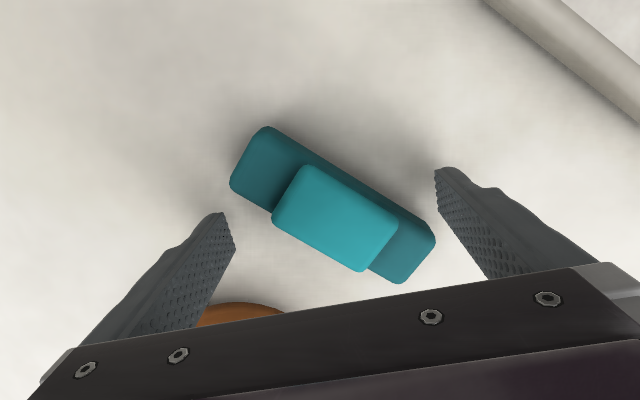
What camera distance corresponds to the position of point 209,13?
0.170 m

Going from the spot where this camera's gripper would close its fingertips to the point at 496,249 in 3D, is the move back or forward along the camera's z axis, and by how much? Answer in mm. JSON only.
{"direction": "back", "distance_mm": 75}

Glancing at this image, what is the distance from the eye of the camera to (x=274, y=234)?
0.210m

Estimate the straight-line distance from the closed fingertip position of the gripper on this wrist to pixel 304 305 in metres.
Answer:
0.077

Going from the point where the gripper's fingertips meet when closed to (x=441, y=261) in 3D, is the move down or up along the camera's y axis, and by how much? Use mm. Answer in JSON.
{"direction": "down", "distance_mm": 31}

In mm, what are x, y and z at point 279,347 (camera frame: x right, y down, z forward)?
(-8, 28, 67)

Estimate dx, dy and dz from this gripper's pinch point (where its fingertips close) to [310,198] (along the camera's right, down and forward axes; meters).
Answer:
(-0.010, -0.007, -0.023)

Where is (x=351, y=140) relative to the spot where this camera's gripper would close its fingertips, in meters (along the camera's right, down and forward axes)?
(0.012, -0.038, 0.003)

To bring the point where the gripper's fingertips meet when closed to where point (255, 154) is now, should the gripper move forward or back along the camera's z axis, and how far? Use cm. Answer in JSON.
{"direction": "back", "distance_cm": 1.9}

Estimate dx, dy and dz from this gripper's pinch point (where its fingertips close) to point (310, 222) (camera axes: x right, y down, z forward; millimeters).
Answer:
(-10, 4, -18)

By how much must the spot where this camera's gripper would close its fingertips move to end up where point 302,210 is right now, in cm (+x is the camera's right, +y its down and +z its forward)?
(-1.3, -0.1, -2.0)

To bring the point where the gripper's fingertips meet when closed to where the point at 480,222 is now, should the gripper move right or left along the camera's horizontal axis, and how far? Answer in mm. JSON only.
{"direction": "right", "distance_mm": 50}

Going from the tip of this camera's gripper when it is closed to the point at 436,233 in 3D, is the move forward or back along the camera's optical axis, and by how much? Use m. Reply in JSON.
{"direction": "forward", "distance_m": 0.021}

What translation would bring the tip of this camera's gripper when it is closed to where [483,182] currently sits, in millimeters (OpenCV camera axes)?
(86, -16, 9)

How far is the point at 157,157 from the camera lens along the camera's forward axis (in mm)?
196

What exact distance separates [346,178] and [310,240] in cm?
3.6

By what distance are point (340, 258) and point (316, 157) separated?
53 mm

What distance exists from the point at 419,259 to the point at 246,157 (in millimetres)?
103

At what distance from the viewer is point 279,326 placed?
0.072 m

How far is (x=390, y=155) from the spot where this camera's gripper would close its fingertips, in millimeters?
45
